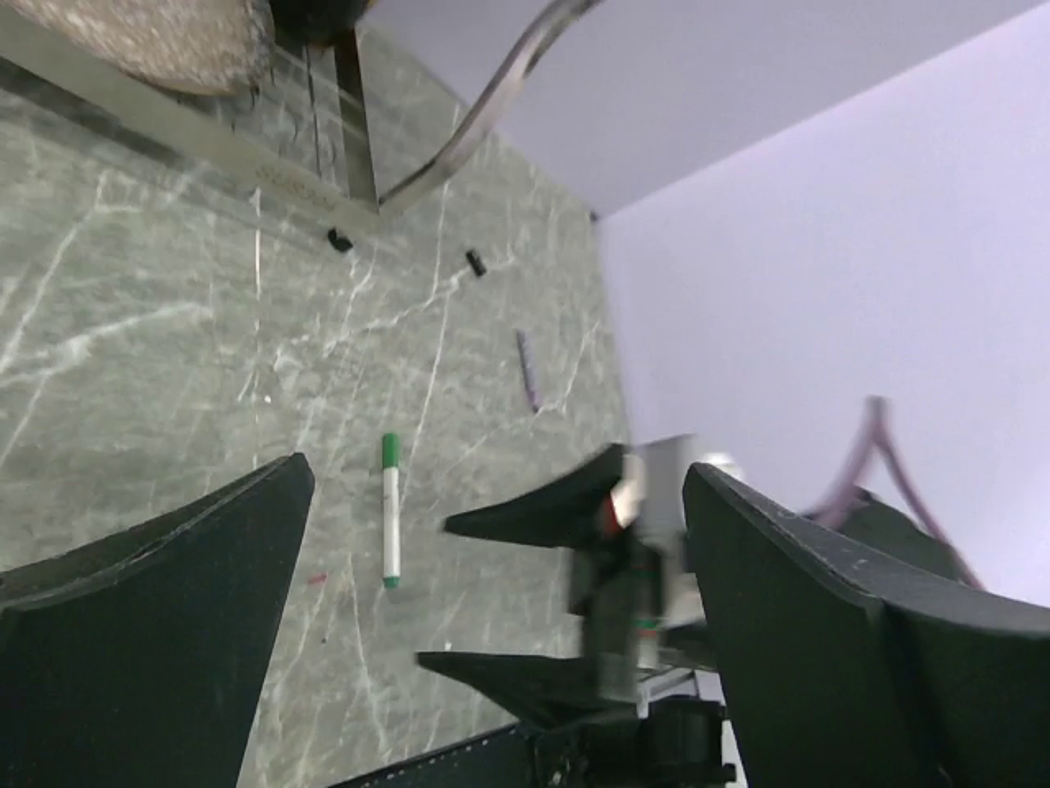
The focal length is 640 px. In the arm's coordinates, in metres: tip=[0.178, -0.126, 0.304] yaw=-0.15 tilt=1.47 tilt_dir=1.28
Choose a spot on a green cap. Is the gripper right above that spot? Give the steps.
Green cap: at (391, 444)
Going straight down, the gripper lands at: (8, 610)
Offset right in the image ~ 0.214 m
Offset up in the image ~ 0.171 m
Image right, in the arm's axes = (cos(yaw), sin(yaw)) = (cos(-0.15), sin(-0.15)) = (0.989, -0.149)
Image up, in the arm's axes = (-sin(yaw), cos(yaw)) = (0.149, 0.989)
Move = offset right * image right + offset up * image up = 0.214 * (0.989, -0.149) + 0.171 * (0.149, 0.989) = (0.237, 0.137) m
Goal = tip + move = (0.178, -0.126) + (0.237, 0.137) = (0.415, 0.011) m
Length of the move = sqrt(0.237**2 + 0.137**2) = 0.274 m
Lined up (within 0.02 m)? 0.274 >= 0.02, so no
